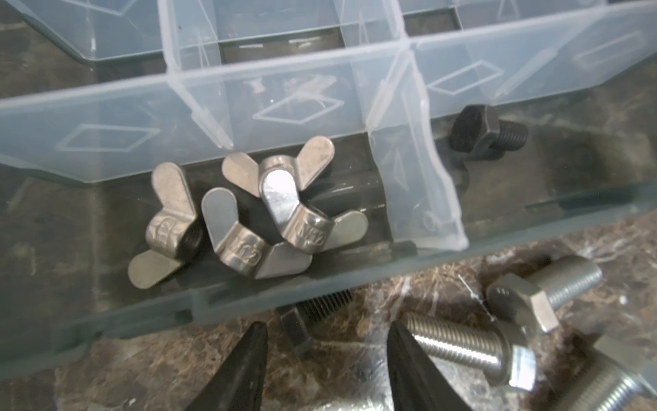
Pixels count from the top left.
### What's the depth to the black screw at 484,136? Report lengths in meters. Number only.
0.109

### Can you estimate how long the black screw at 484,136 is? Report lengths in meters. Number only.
0.033

